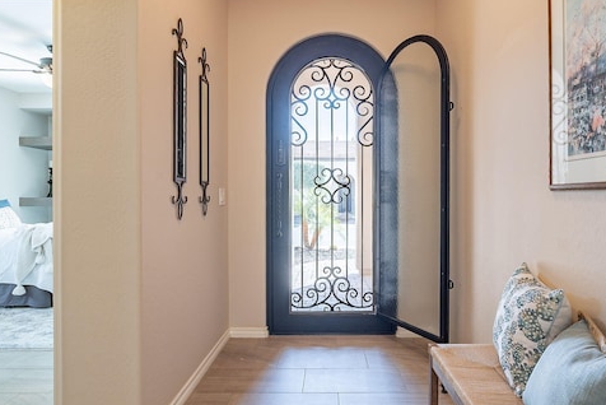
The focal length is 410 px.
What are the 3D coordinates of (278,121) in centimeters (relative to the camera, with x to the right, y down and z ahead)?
(-19, -64, 324)

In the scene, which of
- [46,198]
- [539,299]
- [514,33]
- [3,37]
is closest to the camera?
[539,299]

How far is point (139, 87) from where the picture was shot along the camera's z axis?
1.72 m

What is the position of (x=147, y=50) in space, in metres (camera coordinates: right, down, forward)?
(-0.66, -0.65, 1.78)

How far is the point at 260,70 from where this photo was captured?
3.23 meters

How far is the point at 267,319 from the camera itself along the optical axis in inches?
129

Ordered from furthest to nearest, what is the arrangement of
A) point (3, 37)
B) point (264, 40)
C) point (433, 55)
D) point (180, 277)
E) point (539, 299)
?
point (3, 37) → point (264, 40) → point (433, 55) → point (180, 277) → point (539, 299)

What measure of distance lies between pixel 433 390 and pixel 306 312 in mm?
1595

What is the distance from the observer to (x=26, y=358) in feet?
9.81

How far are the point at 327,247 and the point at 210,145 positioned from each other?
4.02ft

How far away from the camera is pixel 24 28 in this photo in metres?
4.28

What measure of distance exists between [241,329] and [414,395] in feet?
4.98

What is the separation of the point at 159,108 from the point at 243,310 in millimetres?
1883

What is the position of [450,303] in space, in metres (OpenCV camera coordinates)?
(1.02, 0.70, 2.77)

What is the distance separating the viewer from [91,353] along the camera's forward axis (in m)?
1.74

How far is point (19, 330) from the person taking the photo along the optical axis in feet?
11.8

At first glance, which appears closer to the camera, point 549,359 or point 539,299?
point 549,359

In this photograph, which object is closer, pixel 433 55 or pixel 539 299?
pixel 539 299

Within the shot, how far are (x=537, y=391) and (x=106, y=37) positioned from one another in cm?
200

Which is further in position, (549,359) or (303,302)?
(303,302)

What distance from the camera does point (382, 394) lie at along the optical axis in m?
2.26

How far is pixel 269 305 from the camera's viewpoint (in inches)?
129

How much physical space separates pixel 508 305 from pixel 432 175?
53.6 inches
